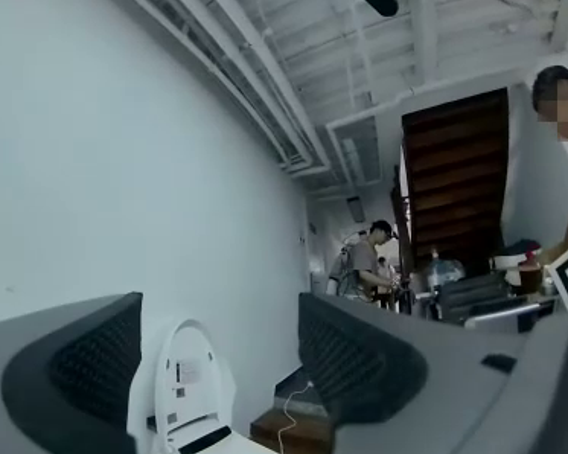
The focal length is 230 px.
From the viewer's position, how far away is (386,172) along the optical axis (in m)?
3.056

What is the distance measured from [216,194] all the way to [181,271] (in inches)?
21.47

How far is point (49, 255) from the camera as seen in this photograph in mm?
474

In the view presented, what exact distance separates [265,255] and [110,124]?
144.0cm

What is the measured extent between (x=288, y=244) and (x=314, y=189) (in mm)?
1356

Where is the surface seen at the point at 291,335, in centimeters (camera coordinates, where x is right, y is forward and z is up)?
(10.0, 216.1, -102.1)

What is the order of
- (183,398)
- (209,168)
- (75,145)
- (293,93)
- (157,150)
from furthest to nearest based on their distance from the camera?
(293,93) > (209,168) > (157,150) > (183,398) > (75,145)

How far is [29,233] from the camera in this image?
41.8 centimetres

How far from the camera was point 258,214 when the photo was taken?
1.833m

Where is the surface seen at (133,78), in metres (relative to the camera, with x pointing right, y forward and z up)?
(-0.699, 0.797, 0.713)

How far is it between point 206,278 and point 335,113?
200.3 centimetres

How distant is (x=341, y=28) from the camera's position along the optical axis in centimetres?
135.0

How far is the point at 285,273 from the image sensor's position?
2.201 meters

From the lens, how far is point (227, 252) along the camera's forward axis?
4.536ft

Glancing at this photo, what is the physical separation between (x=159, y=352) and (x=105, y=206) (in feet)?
2.095

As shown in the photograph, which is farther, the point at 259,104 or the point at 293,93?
the point at 259,104

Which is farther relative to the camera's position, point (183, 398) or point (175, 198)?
point (175, 198)

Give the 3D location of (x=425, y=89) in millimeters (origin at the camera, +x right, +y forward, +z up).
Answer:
(1264, 1685, 1082)

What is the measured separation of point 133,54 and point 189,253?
1094 millimetres

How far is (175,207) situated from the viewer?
101.6cm

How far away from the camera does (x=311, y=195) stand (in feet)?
11.508

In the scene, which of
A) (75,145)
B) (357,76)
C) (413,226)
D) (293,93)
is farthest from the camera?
(413,226)

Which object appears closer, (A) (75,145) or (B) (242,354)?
(A) (75,145)
